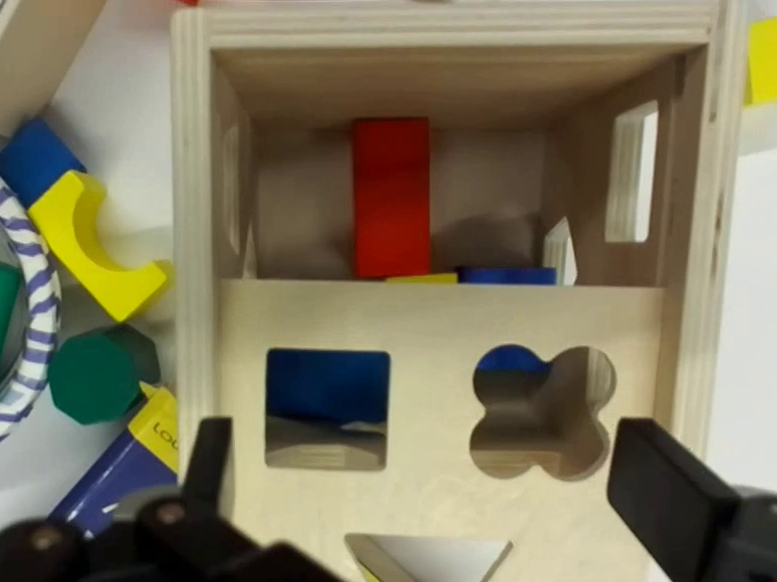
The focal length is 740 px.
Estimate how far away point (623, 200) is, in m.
0.23
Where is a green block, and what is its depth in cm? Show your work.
Position in the image: (106, 359)
Opposite edges: (94, 331), (115, 419)
Size in pixels = √((115 − 94)² + (419 − 331)²) = 90 px
Actual size ≈ 3.6 cm
Depth = focal length × actual size ÷ size in pixels = 740 × 3.6 ÷ 90 = 29.6 cm
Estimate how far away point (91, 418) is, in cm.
29.9
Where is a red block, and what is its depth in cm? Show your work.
Position in the image: (392, 141)
Opposite edges: (354, 198), (429, 197)
Size in pixels = √((429 − 354)² + (198 − 197)²) = 75 px
Actual size ≈ 2.8 cm
Depth = focal length × actual size ÷ size in pixels = 740 × 2.8 ÷ 75 = 27.6 cm
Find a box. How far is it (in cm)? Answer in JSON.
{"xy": [575, 93], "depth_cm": 23.0}
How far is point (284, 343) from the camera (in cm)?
19.4
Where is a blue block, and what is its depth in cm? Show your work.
Position in the image: (35, 159)
Opposite edges: (9, 186), (62, 141)
Size in pixels = √((62 − 9)² + (186 − 141)²) = 70 px
Actual size ≈ 2.9 cm
Depth = focal length × actual size ÷ size in pixels = 740 × 2.9 ÷ 70 = 30.7 cm
